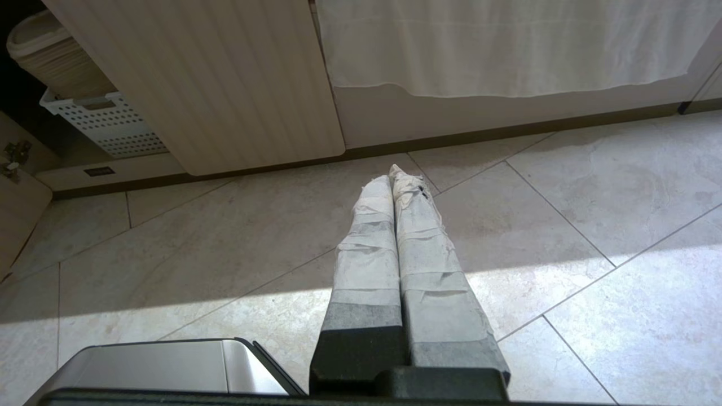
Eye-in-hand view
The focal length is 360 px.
Which is closer to the camera if you compare the closed door at (208, 84) and point (591, 167)?
1. the closed door at (208, 84)
2. point (591, 167)
1.
Next, the distance between the closed door at (208, 84) and point (278, 245).
1. 14.5 inches
2. 29.4 inches
1.
Is the camera closer to point (278, 245) than to point (161, 182)?
1. No
2. Yes
2.
How distant is point (288, 155) from point (591, 167)?
1. 59.8 inches
2. 28.2 inches
3. 86.9 inches
4. 41.1 inches
2.
Based on this photo, what's the distance between point (218, 247) and point (161, 182)?
1. 7.6 inches
2. 11.7 inches
2.
